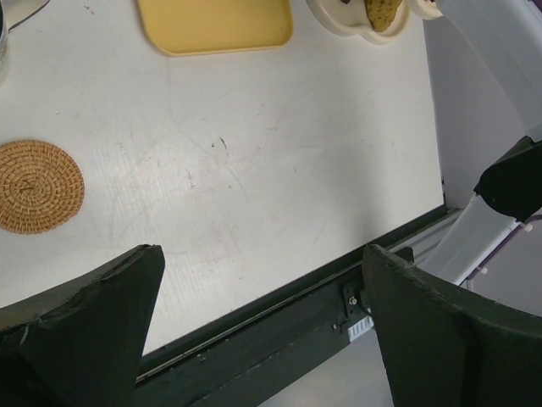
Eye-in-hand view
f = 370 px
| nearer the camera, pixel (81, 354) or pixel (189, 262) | pixel (81, 354) |
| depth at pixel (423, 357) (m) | 0.092 |
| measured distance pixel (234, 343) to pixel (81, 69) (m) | 0.410 |
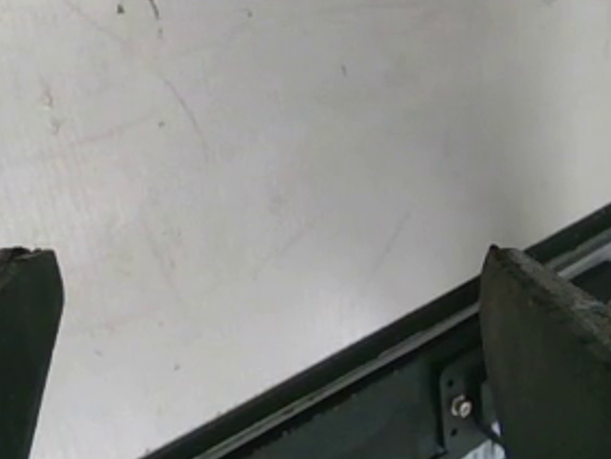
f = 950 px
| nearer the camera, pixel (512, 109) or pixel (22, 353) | pixel (22, 353) |
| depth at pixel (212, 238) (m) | 0.497 |
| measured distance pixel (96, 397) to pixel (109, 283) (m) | 0.060 |
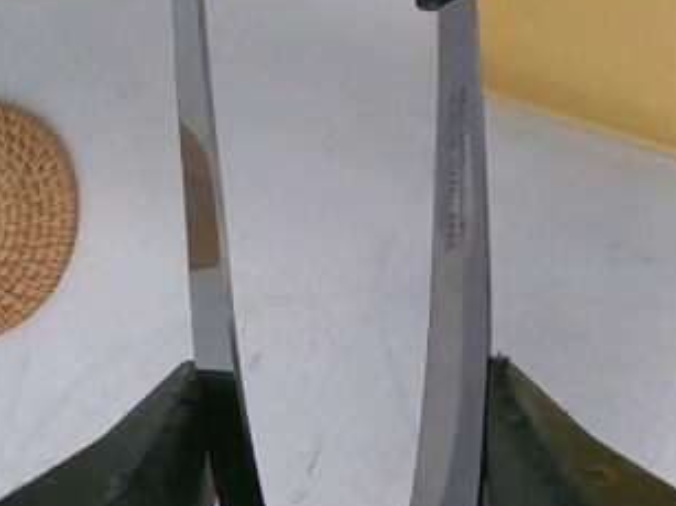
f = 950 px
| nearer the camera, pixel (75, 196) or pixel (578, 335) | pixel (578, 335) |
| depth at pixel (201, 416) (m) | 0.126 |
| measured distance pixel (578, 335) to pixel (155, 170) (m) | 0.175 |
